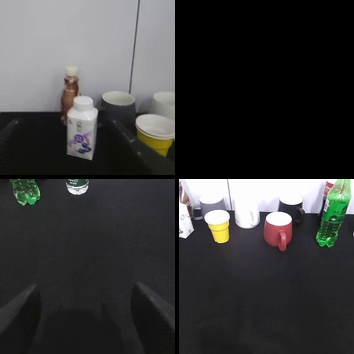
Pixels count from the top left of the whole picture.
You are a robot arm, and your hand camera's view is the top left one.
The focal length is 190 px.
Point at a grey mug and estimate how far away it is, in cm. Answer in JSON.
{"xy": [117, 106], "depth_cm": 48.3}
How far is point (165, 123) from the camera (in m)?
0.397
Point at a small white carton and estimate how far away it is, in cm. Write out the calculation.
Location: (81, 128)
Opposite edges: (79, 157), (83, 95)
Span in the image = sqrt((83 - 79)^2 + (157 - 95)^2) = 62 px
Real span ≈ 13.1 cm
Distance from the camera = focal length * real span / span in the image = 190 * 13.1 / 62 = 40.1 cm
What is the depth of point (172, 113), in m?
0.450
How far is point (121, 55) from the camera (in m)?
0.559
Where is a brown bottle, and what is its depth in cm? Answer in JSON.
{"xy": [70, 94], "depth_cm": 51.0}
